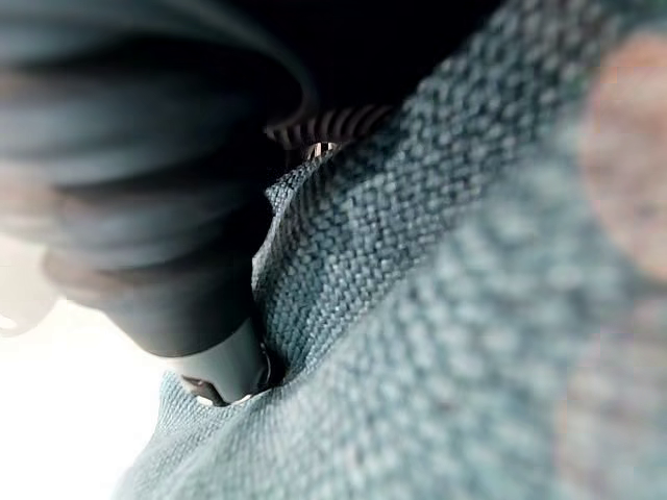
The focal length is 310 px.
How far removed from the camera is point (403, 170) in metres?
0.06

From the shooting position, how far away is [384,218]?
0.07 m

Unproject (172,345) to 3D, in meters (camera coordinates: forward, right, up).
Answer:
(0.075, -0.036, -0.019)

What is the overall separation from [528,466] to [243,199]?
63 mm

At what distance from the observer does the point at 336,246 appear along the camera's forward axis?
0.07 m

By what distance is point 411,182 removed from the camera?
6.3 centimetres

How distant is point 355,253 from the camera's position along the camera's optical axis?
0.234 feet

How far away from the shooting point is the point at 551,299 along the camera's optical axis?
45mm

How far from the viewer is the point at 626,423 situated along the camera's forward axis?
3.9 cm

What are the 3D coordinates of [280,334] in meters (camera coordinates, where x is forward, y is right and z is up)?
(0.081, -0.011, -0.018)

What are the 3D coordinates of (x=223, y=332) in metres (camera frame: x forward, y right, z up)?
(0.077, -0.025, -0.017)

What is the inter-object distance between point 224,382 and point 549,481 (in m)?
0.07

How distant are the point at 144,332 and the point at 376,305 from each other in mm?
52

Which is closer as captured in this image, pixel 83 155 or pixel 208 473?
pixel 83 155

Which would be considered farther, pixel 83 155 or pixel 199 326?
pixel 199 326

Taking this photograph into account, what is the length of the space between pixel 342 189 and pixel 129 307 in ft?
0.17

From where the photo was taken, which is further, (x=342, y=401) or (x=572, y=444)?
(x=342, y=401)

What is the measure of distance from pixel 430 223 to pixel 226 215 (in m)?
0.04

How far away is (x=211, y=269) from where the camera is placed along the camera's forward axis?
0.218 ft

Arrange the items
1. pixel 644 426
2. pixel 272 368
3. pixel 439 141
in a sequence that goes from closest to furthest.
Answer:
pixel 644 426 < pixel 439 141 < pixel 272 368

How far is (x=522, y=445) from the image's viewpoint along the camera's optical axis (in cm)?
4.4

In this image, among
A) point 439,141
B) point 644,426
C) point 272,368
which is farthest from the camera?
point 272,368
